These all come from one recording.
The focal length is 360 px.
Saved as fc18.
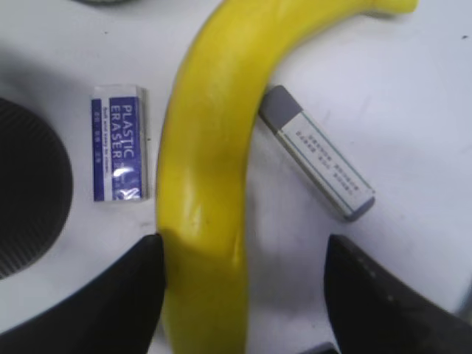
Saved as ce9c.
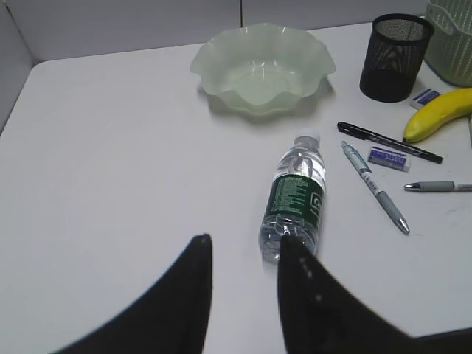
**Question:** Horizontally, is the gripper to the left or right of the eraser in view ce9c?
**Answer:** left

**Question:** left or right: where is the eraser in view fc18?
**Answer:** left

